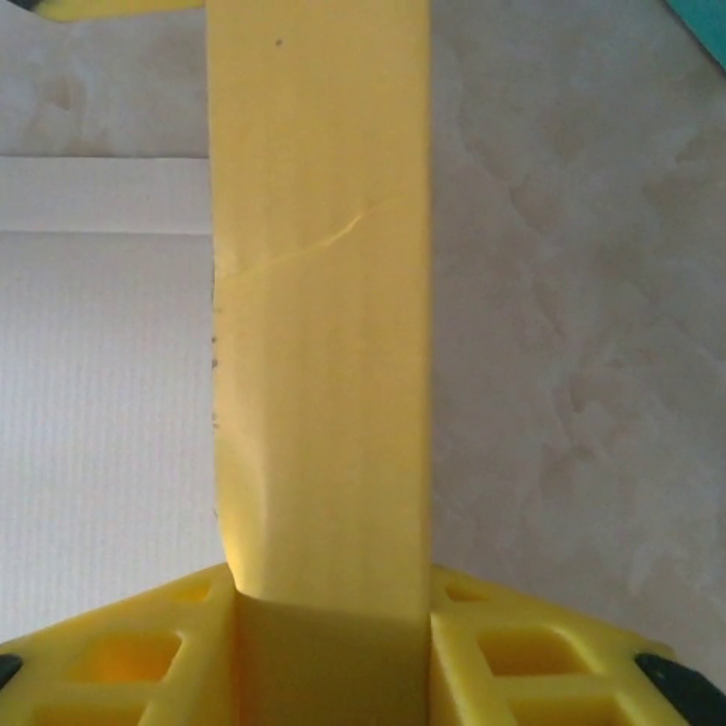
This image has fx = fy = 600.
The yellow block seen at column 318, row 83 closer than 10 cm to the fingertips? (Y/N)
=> Y
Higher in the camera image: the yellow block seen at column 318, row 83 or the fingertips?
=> the yellow block seen at column 318, row 83
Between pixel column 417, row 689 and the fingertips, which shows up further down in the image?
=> pixel column 417, row 689
